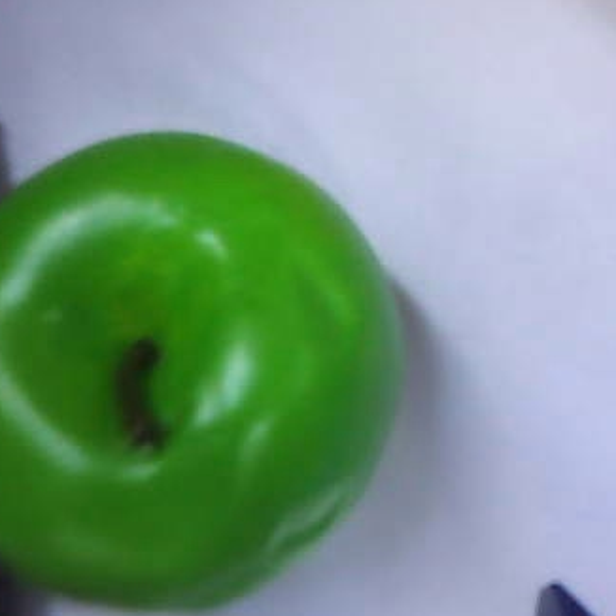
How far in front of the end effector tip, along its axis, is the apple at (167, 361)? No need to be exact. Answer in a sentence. Measured along the approach axis, the fingertips are short of the apple at (167, 361) by 4cm.
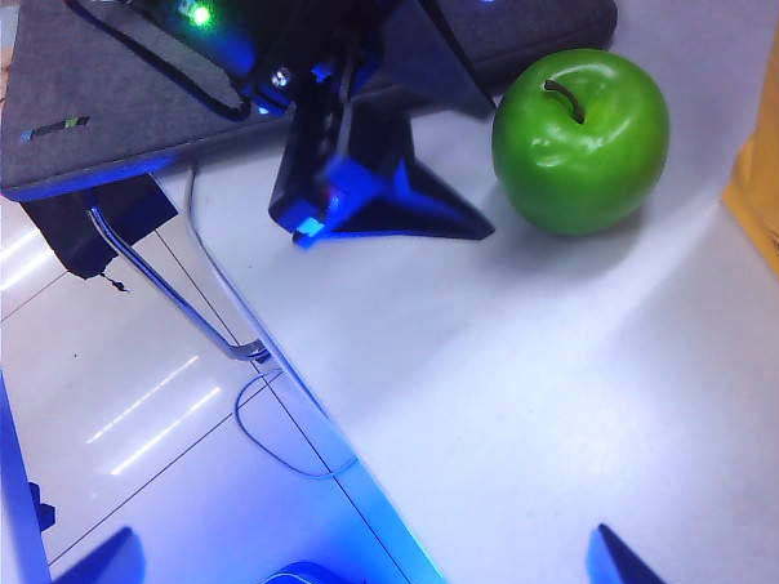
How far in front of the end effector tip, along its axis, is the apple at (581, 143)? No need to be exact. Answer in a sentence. Measured along the approach axis, the fingertips are short of the apple at (581, 143) by 19cm.
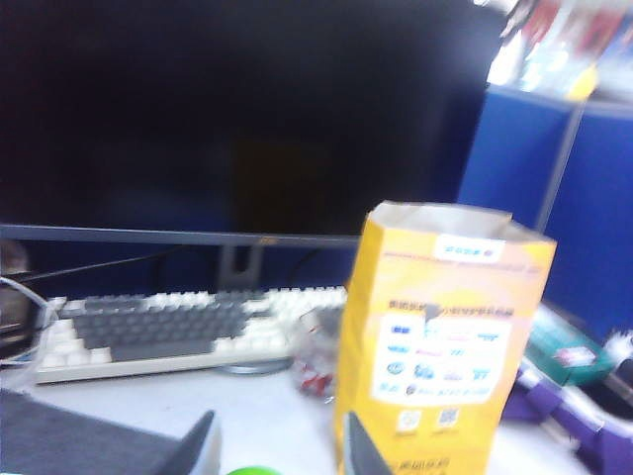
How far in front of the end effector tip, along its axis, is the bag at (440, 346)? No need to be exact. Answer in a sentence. Measured along the approach axis, the fingertips are short of the bag at (440, 346) by 24cm.
